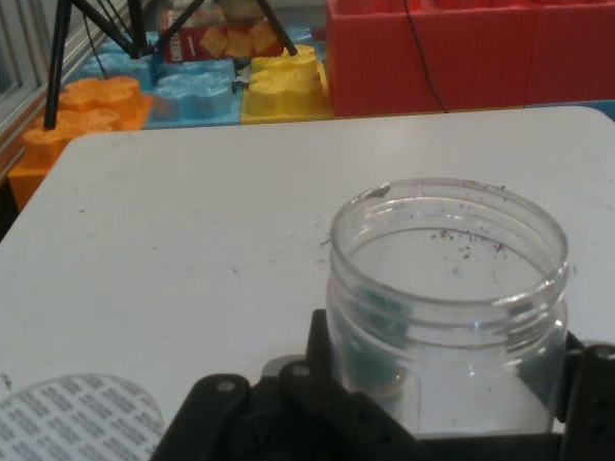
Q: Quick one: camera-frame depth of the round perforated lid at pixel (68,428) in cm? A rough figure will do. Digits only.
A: 20
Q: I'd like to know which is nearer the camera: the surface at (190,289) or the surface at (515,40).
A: surface at (190,289)
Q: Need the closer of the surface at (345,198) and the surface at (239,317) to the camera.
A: surface at (239,317)
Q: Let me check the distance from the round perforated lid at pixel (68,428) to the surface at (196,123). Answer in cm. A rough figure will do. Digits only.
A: 77
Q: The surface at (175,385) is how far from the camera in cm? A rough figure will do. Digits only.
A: 37
